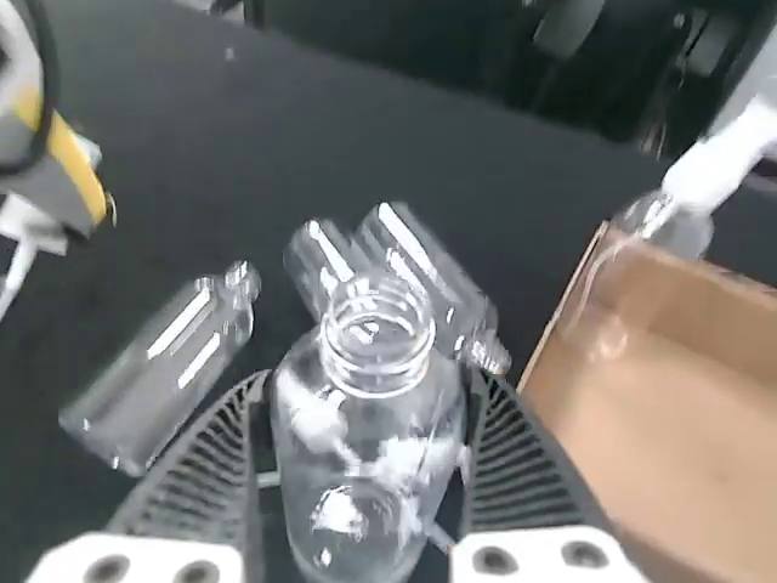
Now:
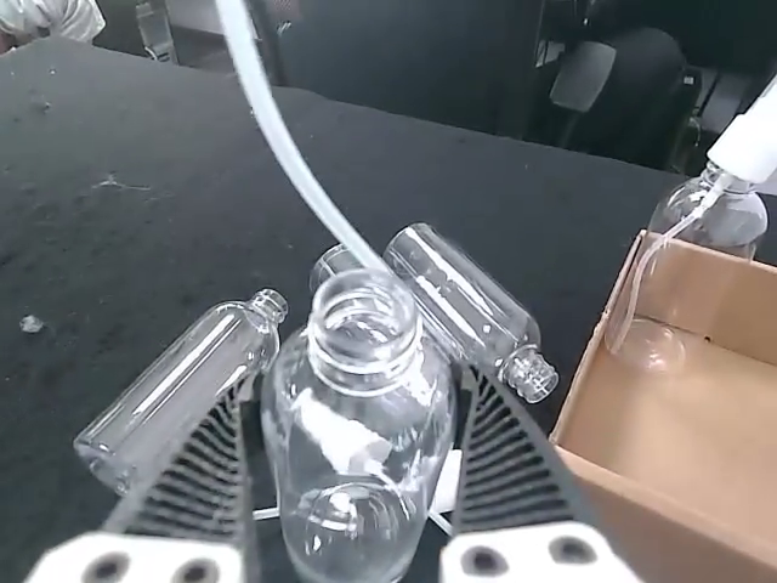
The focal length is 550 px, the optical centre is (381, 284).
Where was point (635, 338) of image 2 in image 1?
[585, 325]
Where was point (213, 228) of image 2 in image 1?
[185, 188]
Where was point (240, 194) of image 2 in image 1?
[213, 151]
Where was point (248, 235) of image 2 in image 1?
[221, 197]
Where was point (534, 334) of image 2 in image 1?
[493, 319]
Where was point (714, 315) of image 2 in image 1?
[657, 309]
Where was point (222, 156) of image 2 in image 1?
[193, 104]
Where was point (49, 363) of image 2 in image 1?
[26, 328]
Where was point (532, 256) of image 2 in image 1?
[498, 235]
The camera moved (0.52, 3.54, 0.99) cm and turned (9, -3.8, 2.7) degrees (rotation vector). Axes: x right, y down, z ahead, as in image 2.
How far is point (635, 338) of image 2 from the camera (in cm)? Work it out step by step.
In image 1: (585, 325)
Lens distortion: small
Without the rotation = (585, 325) rotated by (-9, 3.8, -2.7) degrees = (637, 405)
Disparity in y = 405 − 338 = 67 px
Pixels from centre = 405 − 284 = 121 px
Depth = (focal length × move down − pixels from centre × move ahead) ÷ disparity = (550 × 3.54 − 121 × 0.99) ÷ 67 = (1947 − 119.79) ÷ 67 = 1827.21 ÷ 67 = 27.3 cm
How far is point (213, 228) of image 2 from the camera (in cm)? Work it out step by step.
In image 1: (185, 188)
Lens distortion: small
Without the rotation = (185, 188) rotated by (-9, 3.8, -2.7) degrees = (225, 285)
Disparity in y = 285 − 228 = 57 px
Pixels from centre = 285 − 284 = 1 px
Depth = (focal length × move down − pixels from centre × move ahead) ÷ disparity = (550 × 3.54 − 1 × 0.99) ÷ 57 = (1947 − 0.99) ÷ 57 = 1946.01 ÷ 57 = 34.1 cm
